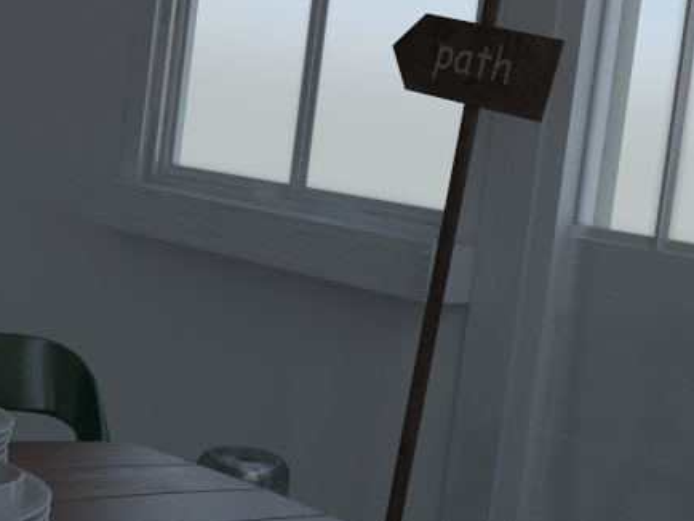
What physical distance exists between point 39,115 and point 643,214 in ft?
7.85

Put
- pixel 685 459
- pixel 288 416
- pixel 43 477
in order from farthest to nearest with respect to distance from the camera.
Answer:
1. pixel 288 416
2. pixel 685 459
3. pixel 43 477

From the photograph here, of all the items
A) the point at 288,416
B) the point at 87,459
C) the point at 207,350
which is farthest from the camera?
the point at 207,350

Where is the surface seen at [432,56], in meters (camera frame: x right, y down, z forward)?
(0.19, -0.45, 3.11)

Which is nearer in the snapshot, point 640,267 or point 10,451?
point 10,451

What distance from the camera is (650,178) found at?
3.02 m

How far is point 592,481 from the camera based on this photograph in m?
3.08

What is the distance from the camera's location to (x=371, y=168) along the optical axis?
11.9 ft

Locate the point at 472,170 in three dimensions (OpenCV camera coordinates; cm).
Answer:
(29, -21, 329)

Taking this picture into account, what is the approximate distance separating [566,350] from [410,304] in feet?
1.50

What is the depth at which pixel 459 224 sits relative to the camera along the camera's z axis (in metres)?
3.31

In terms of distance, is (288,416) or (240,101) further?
(240,101)

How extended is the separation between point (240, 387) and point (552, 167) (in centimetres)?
121

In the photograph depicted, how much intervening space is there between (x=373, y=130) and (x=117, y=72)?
1.11m

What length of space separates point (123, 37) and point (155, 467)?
8.16 ft

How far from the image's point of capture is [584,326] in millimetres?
3109

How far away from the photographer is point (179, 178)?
420cm

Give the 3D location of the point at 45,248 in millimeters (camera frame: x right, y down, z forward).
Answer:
(-984, -40, 4655)

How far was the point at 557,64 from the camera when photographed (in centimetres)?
291

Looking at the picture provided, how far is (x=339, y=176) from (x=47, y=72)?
4.65ft

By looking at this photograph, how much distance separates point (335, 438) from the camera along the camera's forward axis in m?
3.62

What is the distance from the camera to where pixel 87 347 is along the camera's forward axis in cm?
446

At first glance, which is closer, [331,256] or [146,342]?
[331,256]
